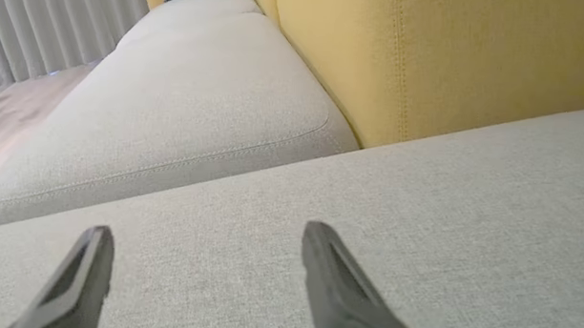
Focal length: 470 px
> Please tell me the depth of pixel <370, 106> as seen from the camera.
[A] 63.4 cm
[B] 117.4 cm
A
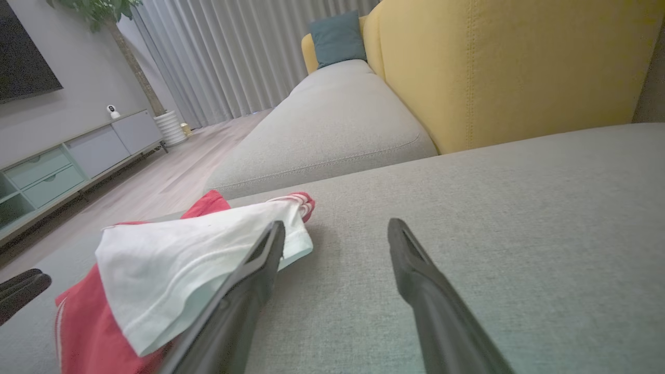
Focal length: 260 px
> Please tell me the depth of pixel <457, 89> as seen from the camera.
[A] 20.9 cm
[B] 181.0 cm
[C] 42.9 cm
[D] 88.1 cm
C
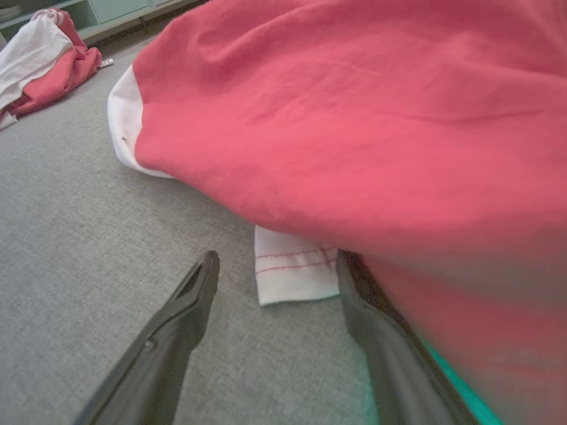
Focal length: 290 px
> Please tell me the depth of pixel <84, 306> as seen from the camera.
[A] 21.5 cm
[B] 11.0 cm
B
